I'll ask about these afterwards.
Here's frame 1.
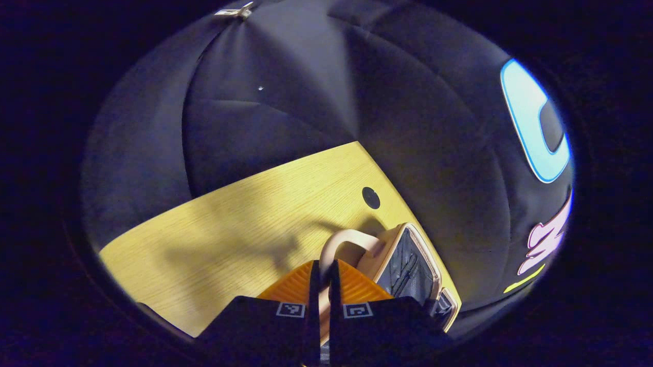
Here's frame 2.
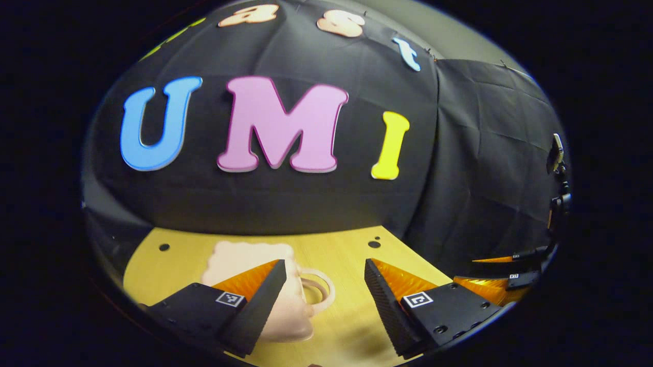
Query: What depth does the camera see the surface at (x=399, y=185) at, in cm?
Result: 71.4 centimeters
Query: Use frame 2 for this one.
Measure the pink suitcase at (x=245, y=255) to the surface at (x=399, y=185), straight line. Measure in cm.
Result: 68.0 centimeters
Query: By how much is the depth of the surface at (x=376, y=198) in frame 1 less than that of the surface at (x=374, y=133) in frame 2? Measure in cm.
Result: 20.7 centimeters
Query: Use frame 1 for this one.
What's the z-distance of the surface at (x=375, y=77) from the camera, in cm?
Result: 27.0 centimeters
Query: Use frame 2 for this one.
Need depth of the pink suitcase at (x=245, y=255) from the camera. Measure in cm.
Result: 30.9 centimeters
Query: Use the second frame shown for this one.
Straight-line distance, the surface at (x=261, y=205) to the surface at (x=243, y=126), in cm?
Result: 28.3 centimeters
